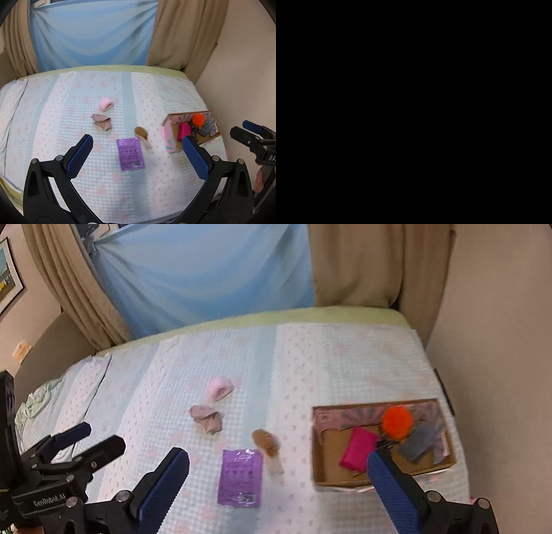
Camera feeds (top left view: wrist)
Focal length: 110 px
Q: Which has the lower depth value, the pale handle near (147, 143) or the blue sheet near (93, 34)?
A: Looks like the pale handle.
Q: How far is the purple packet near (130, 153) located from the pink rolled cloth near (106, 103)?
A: 0.298 m
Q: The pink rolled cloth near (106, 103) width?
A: Close to 0.084 m.
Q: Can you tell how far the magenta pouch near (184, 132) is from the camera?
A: The magenta pouch near (184, 132) sits about 0.510 m away.
